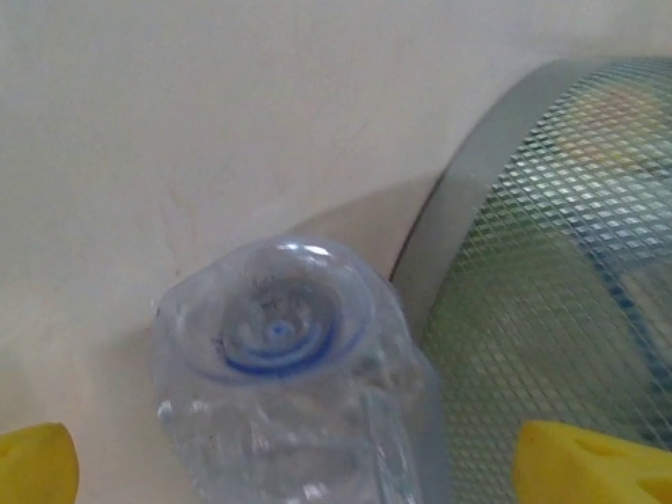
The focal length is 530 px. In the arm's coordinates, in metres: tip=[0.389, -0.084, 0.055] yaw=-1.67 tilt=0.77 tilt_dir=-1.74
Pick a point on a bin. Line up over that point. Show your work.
Bin: at (568, 267)
Where the gripper would land: (292, 449)
Gap right in the picture ≈ 0.086 m
Gap up in the picture ≈ 0.007 m
Picture right, in the arm's axes = (cos(yaw), sin(yaw)) = (cos(-1.67), sin(-1.67)) = (-0.099, -0.995)
Picture up, in the arm's axes = (-sin(yaw), cos(yaw)) = (0.995, -0.099)
Move = gap right * picture right + gap up * picture up = 0.086 * (-0.099, -0.995) + 0.007 * (0.995, -0.099) = (-0.002, -0.086) m
Goal = tip + move = (0.389, -0.084) + (-0.002, -0.086) = (0.387, -0.170) m
Distance to move = sqrt((-0.002)^2 + (-0.086)^2) = 0.086 m
Lined up before the move (within 0.02 m)? 0.086 >= 0.02, so no
